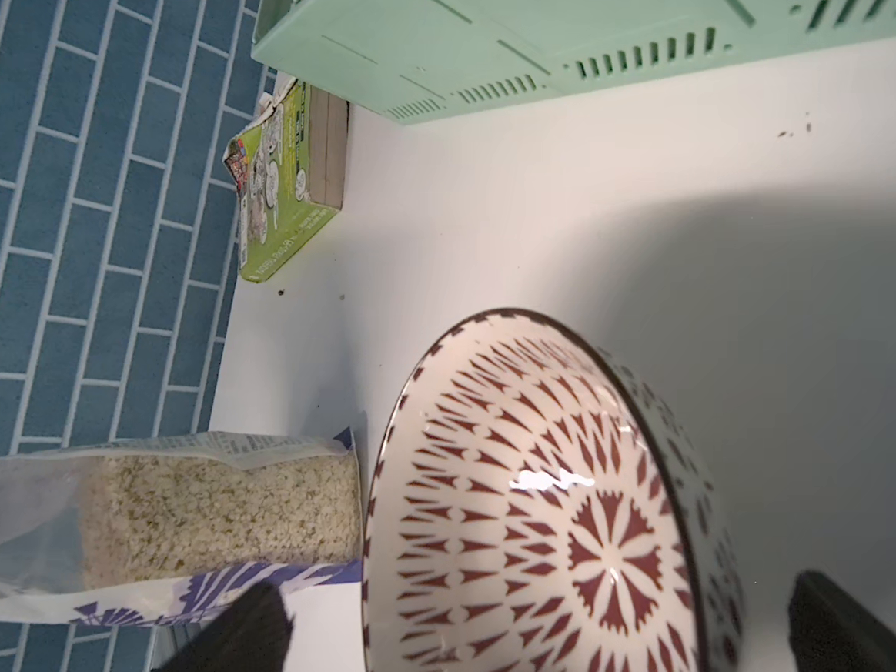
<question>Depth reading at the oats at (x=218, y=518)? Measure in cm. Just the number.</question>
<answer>24.5</answer>
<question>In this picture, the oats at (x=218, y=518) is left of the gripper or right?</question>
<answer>left</answer>
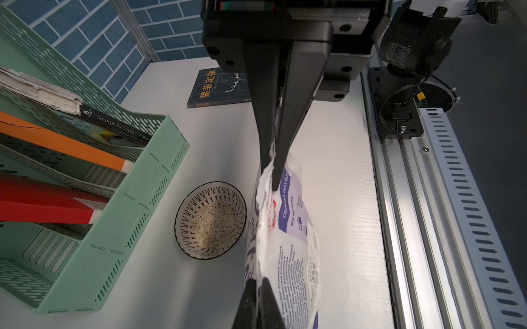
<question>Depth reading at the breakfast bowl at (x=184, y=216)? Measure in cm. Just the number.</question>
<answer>29.3</answer>
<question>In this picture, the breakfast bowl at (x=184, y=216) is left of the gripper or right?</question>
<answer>left</answer>
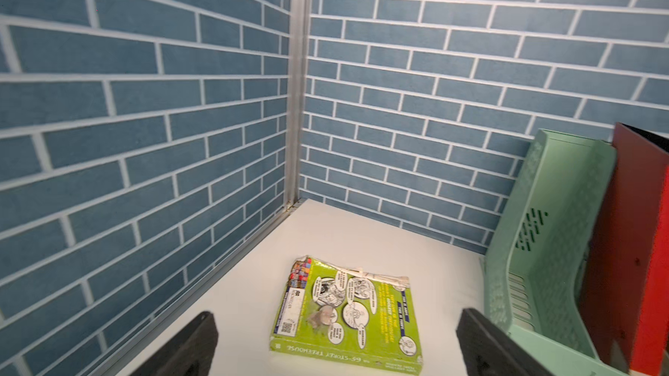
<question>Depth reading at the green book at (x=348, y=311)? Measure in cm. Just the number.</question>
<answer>35.6</answer>
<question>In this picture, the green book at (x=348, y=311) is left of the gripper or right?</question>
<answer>right</answer>
